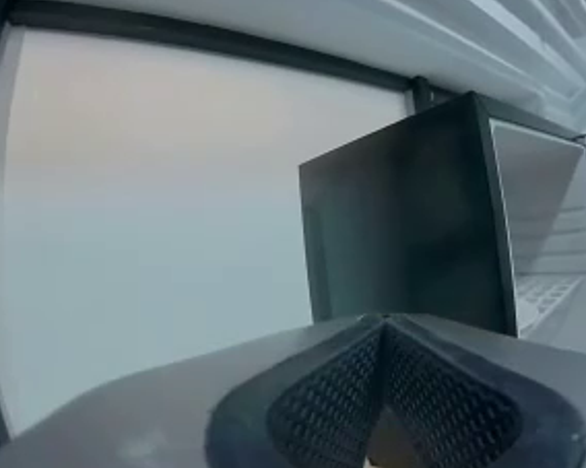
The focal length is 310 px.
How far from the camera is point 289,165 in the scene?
3.465 feet

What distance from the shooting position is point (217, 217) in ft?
3.12

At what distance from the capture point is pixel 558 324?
0.47m

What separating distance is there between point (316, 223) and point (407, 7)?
104.1 centimetres

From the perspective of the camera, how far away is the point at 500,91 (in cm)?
144.1

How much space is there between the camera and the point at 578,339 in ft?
1.42

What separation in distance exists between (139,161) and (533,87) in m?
2.19

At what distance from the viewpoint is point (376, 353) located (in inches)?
4.14

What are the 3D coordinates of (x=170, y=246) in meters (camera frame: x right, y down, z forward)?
(-0.341, 0.041, 0.895)

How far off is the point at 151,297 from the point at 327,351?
883mm

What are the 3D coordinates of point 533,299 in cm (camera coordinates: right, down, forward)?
(33.7, 11.4, 37.3)

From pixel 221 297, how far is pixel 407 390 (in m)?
0.90

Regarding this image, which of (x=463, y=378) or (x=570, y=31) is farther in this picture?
(x=570, y=31)

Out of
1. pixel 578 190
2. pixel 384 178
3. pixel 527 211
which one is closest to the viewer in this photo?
pixel 384 178

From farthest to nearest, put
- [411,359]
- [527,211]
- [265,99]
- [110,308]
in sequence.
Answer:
[265,99], [110,308], [527,211], [411,359]

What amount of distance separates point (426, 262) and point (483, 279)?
6.5cm

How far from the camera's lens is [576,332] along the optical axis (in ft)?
1.43

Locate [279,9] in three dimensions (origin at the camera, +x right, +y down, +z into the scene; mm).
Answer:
(-76, -687, 827)

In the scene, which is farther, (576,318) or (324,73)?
(324,73)

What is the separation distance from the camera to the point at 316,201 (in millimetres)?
472

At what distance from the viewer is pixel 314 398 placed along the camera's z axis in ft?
0.28

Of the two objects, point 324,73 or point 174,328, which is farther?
point 324,73

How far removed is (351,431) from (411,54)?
135.2 centimetres
